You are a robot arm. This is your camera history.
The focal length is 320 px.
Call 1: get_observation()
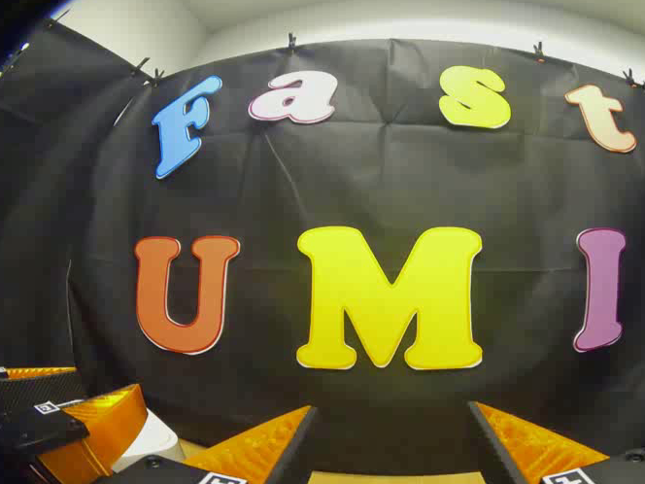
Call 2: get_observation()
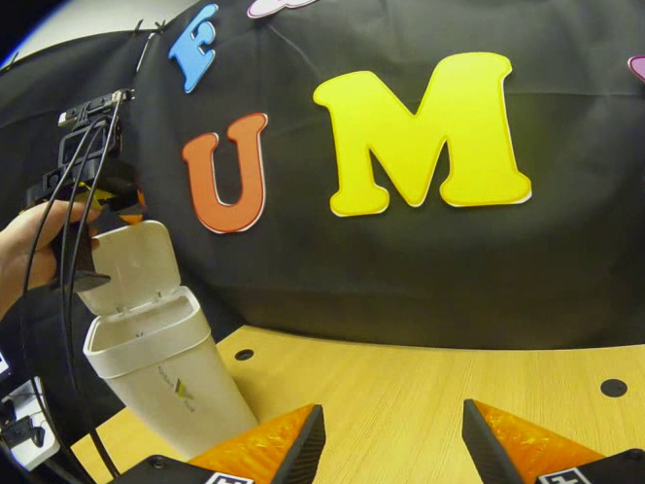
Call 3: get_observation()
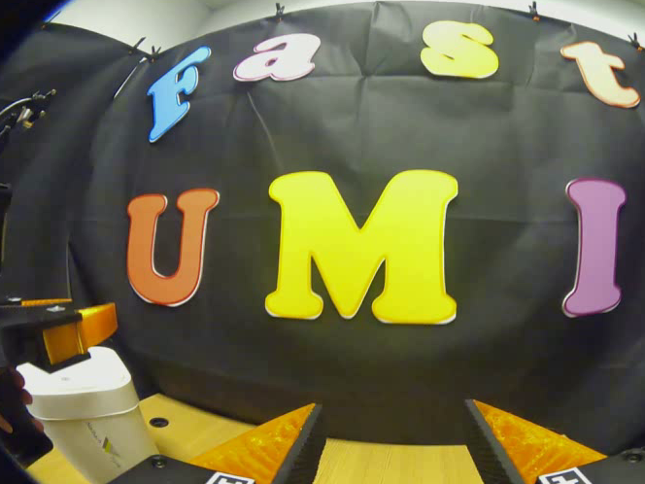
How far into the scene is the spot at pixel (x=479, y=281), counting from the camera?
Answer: 49.4 cm
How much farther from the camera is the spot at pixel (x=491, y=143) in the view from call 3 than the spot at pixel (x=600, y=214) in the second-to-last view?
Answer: 17.0 cm
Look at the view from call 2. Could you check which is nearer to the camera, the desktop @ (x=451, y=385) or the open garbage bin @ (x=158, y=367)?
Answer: the open garbage bin
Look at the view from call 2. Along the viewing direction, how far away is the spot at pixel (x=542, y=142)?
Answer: 38.0 cm
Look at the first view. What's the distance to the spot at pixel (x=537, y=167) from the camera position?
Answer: 57.4 cm
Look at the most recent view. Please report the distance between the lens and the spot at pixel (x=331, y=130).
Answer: 61.1 cm
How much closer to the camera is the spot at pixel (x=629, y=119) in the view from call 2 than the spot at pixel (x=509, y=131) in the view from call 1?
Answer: 34.0 cm
